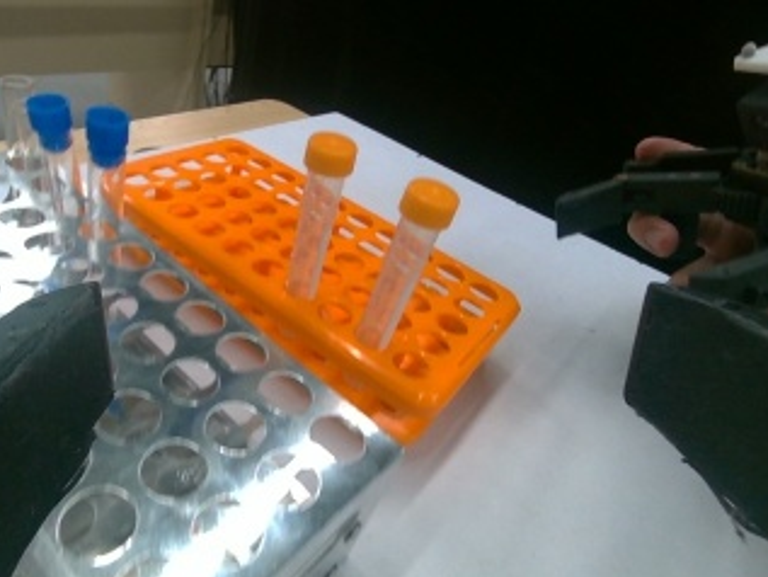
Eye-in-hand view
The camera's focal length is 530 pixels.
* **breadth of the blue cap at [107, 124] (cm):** 1.4
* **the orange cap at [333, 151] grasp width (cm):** 2.1
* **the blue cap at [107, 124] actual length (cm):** 2.2
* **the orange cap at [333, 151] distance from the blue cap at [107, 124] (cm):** 8.6
